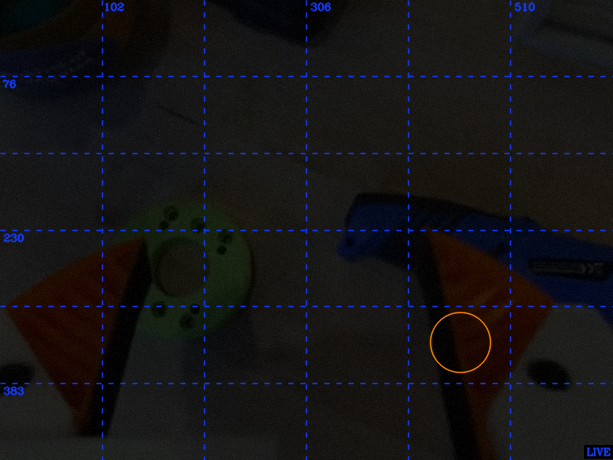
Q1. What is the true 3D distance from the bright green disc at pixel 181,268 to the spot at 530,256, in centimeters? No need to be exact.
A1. 21 cm

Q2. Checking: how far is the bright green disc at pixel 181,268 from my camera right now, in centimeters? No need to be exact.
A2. 36 cm

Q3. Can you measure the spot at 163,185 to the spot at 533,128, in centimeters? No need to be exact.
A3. 26 cm

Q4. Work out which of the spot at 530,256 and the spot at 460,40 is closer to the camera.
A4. the spot at 530,256

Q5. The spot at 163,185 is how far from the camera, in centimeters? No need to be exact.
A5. 37 cm

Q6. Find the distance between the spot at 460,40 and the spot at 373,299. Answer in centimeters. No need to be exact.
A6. 20 cm

